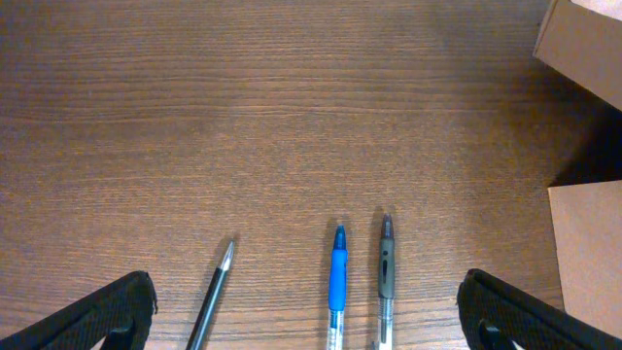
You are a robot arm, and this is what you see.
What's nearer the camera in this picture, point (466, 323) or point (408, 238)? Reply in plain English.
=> Looking at point (466, 323) and point (408, 238), what sits nearer the lens is point (466, 323).
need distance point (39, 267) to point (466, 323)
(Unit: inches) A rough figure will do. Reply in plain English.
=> The Euclidean distance from point (39, 267) to point (466, 323) measures 11 inches.
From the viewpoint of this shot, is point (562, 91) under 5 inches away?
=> Nope.
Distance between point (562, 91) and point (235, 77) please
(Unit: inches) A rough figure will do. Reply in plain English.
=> A straight line from point (562, 91) to point (235, 77) would be 10 inches long.
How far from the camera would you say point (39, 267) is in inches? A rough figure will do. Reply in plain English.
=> From the viewpoint of this photo, point (39, 267) is 9 inches away.
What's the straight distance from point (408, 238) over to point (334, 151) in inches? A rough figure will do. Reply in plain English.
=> The distance separating point (408, 238) and point (334, 151) is roughly 3 inches.
